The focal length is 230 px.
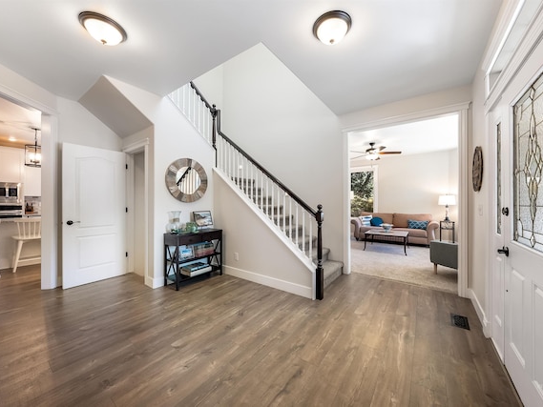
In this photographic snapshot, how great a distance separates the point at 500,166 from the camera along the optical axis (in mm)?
1871

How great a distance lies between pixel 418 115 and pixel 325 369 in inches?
129

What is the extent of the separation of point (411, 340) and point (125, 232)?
4.26m

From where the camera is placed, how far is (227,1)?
178 cm

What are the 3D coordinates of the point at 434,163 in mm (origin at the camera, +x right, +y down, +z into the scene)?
(4910, -1203, 6806)

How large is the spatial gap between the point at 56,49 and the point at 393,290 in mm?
4817

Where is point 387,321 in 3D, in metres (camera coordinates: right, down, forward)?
(1.22, 1.23, 2.38)

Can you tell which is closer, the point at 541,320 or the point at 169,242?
the point at 541,320

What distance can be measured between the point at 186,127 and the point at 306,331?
134 inches

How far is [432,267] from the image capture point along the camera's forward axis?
4.18 metres

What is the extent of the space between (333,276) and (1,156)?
22.4ft

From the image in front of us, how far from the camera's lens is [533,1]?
53.8 inches

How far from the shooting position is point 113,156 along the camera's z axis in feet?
12.5

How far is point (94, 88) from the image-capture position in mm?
3149

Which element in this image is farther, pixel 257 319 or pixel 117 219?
pixel 117 219

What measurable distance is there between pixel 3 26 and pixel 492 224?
462 centimetres

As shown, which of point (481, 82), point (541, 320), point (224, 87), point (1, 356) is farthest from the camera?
point (224, 87)

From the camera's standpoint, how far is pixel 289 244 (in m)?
3.22

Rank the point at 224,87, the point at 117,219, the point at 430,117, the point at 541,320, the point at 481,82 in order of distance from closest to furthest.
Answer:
the point at 541,320
the point at 481,82
the point at 430,117
the point at 117,219
the point at 224,87

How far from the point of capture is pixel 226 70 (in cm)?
554

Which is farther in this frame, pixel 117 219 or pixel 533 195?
pixel 117 219

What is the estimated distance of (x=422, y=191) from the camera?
699 cm

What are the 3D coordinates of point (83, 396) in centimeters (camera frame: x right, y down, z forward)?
(-121, 125, 153)
